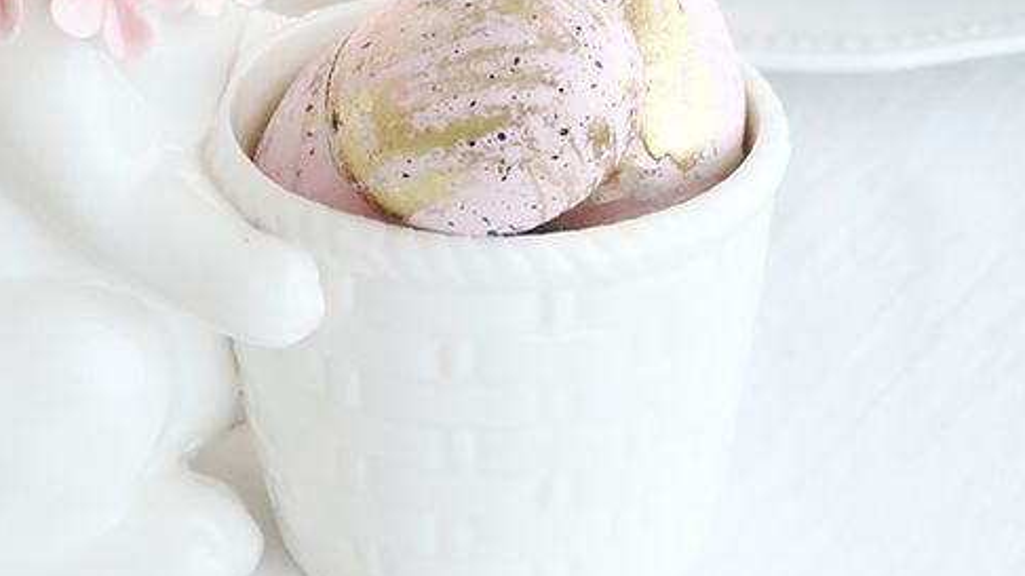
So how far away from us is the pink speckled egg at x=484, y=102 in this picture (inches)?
28.3 inches
